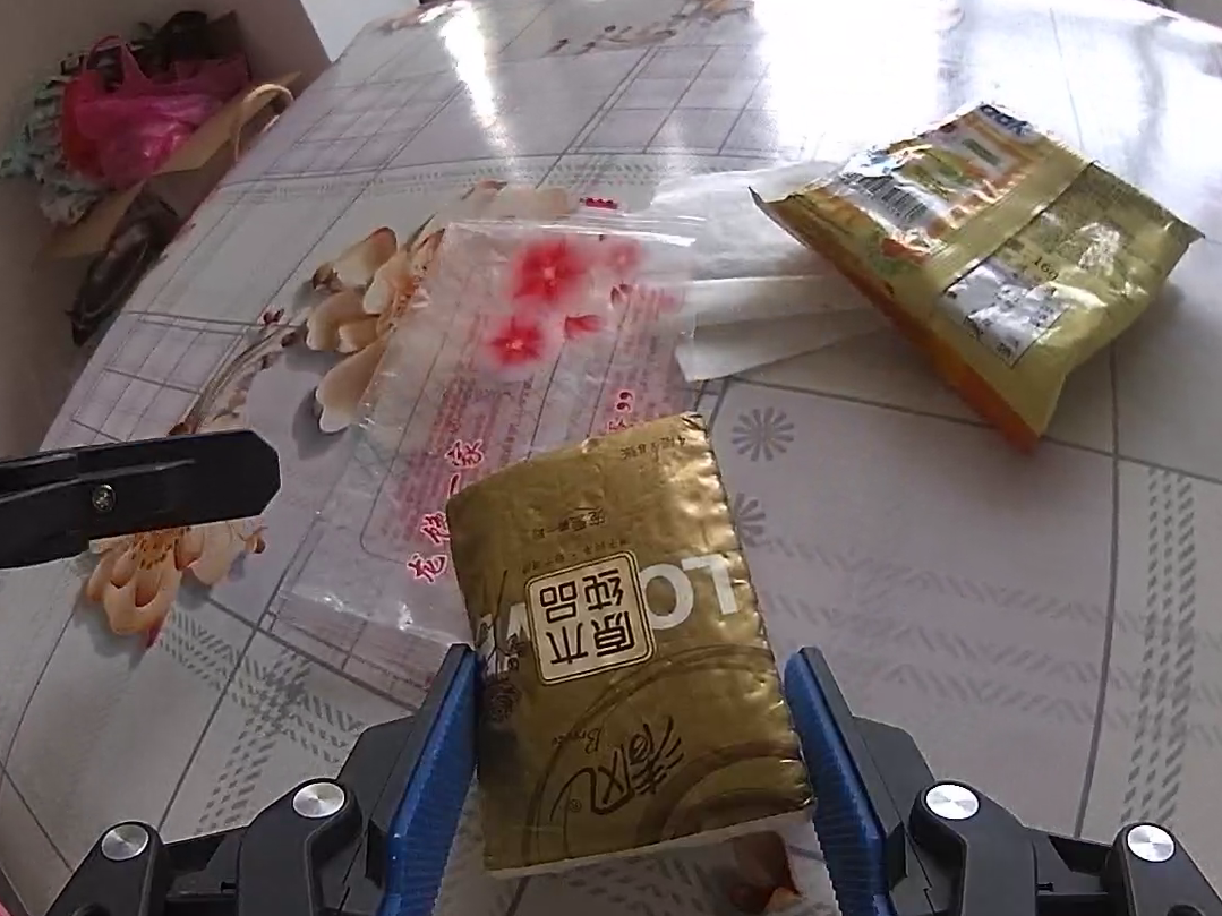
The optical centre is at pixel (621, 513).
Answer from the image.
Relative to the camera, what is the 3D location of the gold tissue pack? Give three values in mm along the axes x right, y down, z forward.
(-3, 22, 101)
